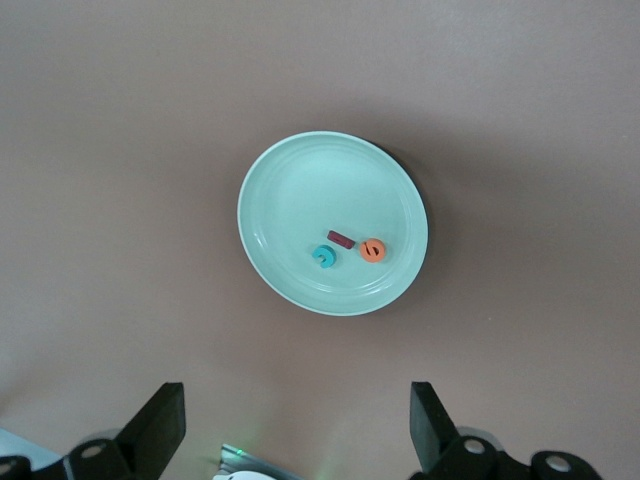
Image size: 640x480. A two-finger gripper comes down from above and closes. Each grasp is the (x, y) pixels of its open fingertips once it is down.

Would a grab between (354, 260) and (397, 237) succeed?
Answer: Yes

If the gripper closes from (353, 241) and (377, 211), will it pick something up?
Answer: No

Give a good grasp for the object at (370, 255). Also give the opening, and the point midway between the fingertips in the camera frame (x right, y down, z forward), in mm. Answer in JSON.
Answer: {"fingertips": [[368, 270], [379, 224]], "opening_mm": 55, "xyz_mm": [53, 4, 408]}

